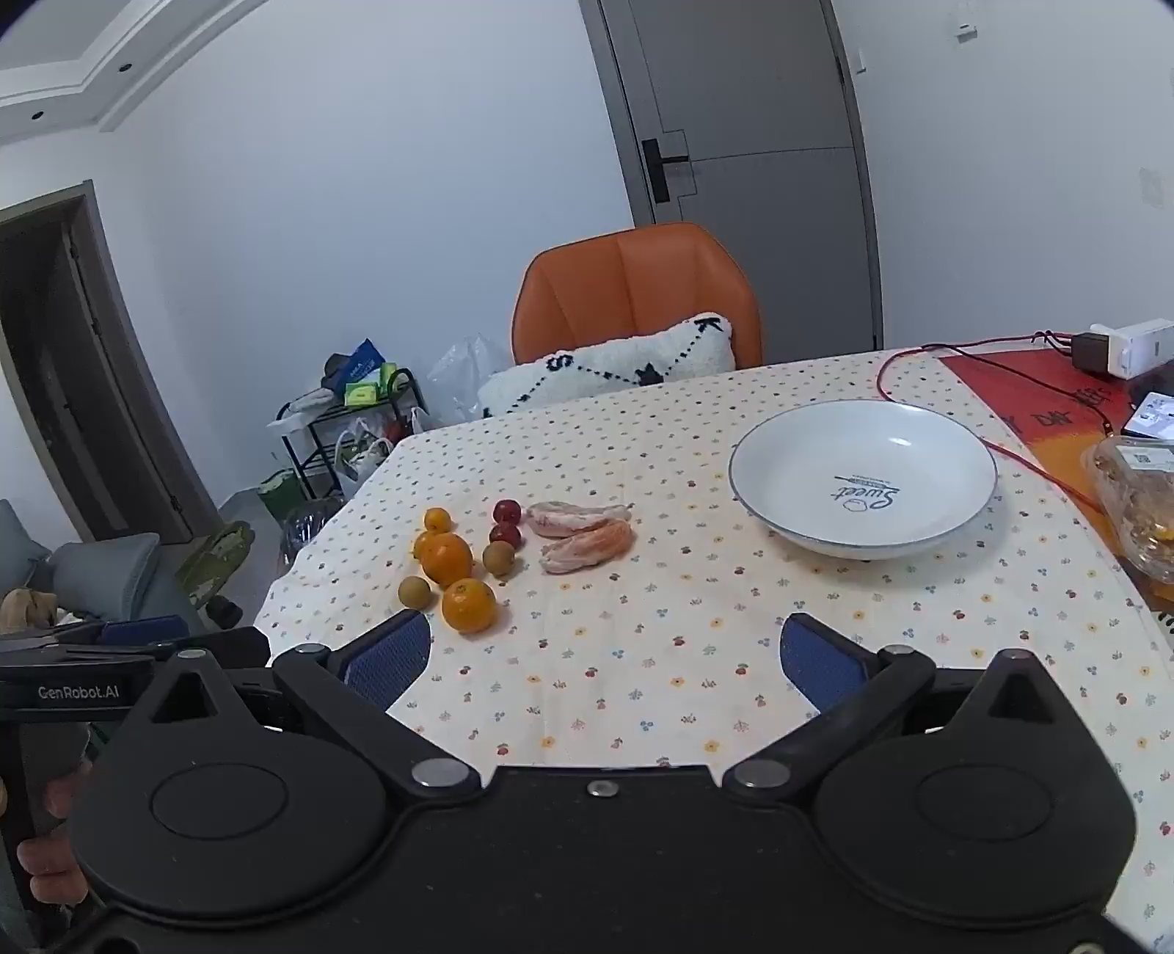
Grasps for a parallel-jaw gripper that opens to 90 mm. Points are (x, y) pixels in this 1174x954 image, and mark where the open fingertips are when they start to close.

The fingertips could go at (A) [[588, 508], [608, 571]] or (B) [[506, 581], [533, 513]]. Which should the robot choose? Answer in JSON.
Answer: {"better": "A", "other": "slips"}

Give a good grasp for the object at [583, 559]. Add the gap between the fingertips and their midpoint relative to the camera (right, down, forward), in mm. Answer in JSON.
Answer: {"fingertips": [[536, 558], [640, 536]], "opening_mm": 81, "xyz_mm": [-12, 48, 414]}

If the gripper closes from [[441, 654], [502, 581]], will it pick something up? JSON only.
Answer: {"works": true}

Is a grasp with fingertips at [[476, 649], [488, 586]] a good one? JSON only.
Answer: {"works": true}

